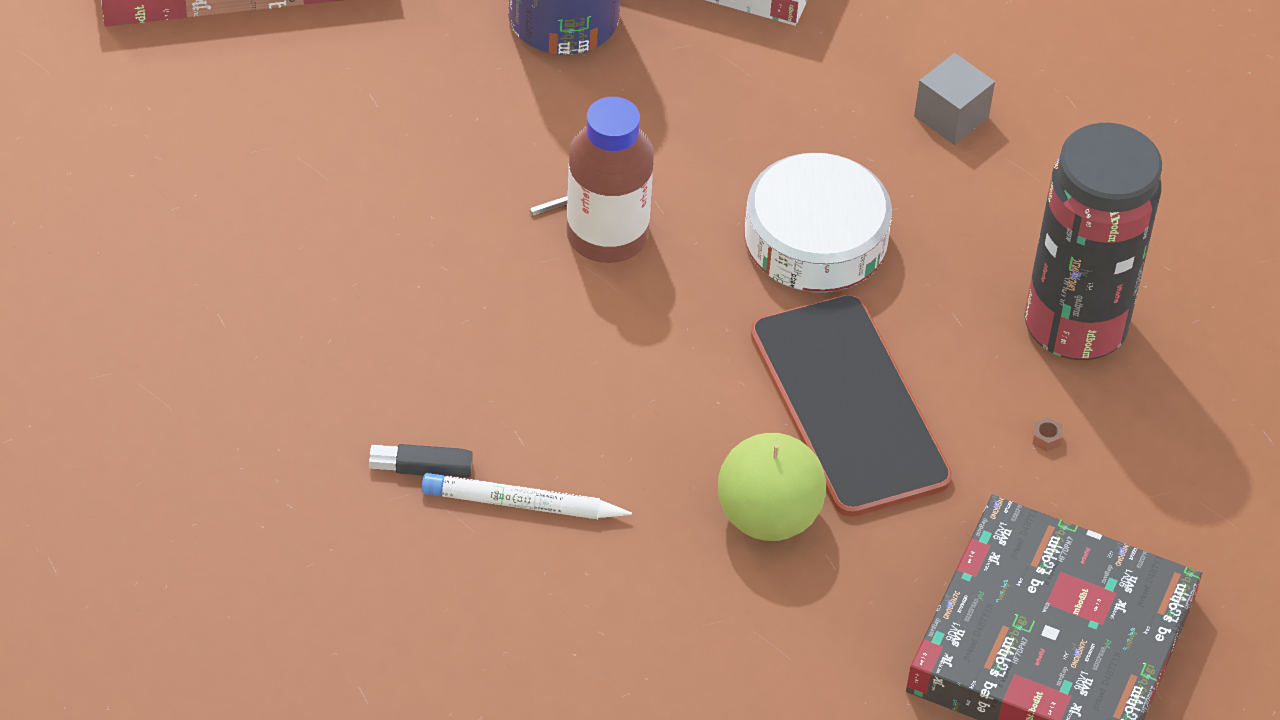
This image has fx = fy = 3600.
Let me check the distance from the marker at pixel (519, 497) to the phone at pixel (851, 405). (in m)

0.20 meters

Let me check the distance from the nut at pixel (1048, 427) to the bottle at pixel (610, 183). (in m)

0.29 meters

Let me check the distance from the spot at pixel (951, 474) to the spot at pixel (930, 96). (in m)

0.27 meters

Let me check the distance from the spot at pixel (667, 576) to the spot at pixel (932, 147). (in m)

0.36 meters

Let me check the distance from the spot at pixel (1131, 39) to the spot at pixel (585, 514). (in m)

0.51 meters

